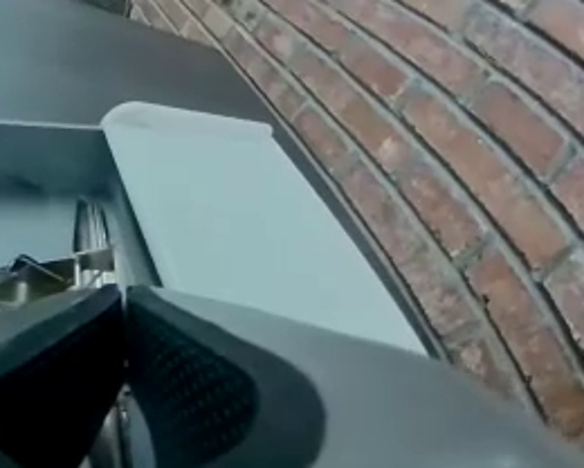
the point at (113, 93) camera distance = 29 centimetres
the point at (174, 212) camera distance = 15 centimetres
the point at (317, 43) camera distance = 49 centimetres
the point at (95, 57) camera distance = 31 centimetres
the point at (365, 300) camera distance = 21 centimetres
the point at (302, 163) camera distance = 48 centimetres
